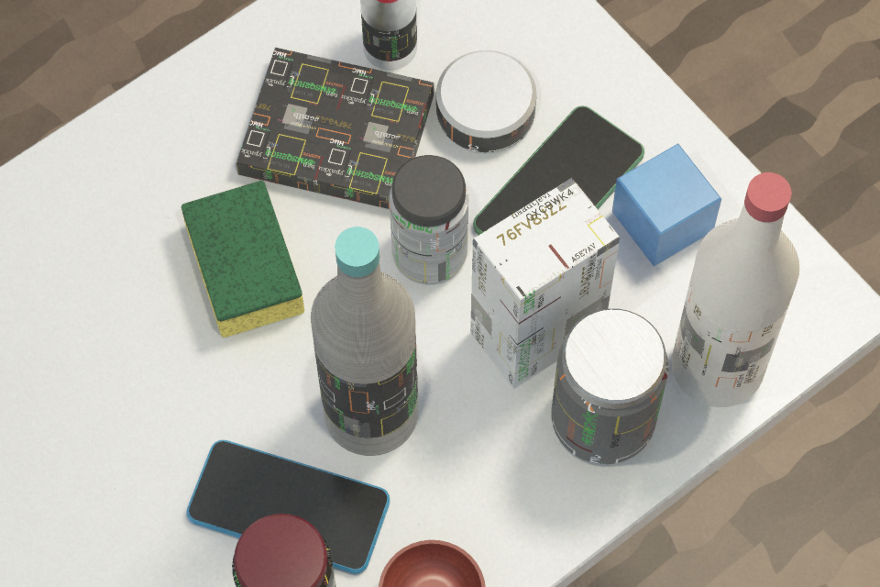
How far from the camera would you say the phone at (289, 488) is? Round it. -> 1.7 m.
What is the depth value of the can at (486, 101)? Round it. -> 1.8 m.
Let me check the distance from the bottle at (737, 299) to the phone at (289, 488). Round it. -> 0.4 m.
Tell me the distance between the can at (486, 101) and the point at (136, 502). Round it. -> 0.4 m.
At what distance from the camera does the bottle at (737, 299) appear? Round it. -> 1.5 m.
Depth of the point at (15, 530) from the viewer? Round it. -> 1.7 m.
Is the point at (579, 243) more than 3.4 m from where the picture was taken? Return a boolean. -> False
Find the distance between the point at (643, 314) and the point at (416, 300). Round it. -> 0.2 m.
